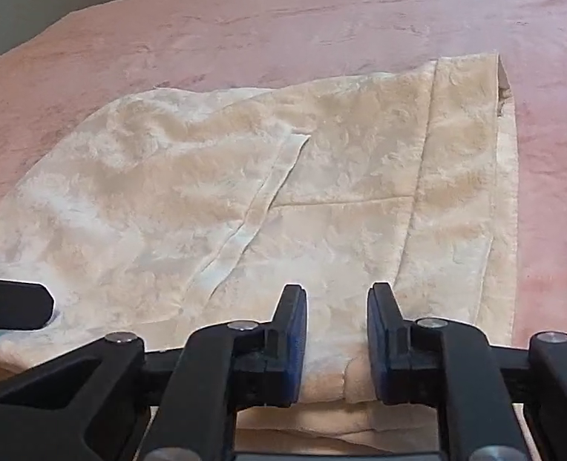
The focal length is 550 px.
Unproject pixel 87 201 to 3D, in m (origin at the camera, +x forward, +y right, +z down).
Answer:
(0.287, -0.106, -0.014)

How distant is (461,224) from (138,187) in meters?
0.17

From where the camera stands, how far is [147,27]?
69.2 cm

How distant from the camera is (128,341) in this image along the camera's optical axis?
9.4cm

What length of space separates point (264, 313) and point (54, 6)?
58.64 inches

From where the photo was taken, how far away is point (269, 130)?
0.937 ft

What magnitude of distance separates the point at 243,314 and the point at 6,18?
4.437 feet

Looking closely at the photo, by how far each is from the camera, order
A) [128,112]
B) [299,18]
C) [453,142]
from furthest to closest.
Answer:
[299,18] > [128,112] > [453,142]

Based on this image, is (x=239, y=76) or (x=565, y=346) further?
(x=239, y=76)

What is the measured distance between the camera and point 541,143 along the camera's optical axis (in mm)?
287

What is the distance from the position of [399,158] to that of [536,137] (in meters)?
0.12

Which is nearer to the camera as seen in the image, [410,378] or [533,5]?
[410,378]

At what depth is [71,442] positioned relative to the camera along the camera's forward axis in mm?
63

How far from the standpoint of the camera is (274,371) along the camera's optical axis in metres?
0.10

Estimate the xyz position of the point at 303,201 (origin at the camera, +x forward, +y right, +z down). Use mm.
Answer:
(239, 8, -12)

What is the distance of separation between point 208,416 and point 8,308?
14.7cm

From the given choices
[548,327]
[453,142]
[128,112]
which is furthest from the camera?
[128,112]

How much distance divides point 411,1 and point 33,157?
1.350 feet

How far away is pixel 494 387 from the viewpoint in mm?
75

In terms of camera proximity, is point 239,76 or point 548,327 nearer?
point 548,327

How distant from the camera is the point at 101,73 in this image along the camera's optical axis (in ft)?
1.90

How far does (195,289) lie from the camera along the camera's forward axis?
21.2 cm

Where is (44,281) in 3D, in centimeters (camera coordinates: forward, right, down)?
(23.8, -11.0, 2.5)
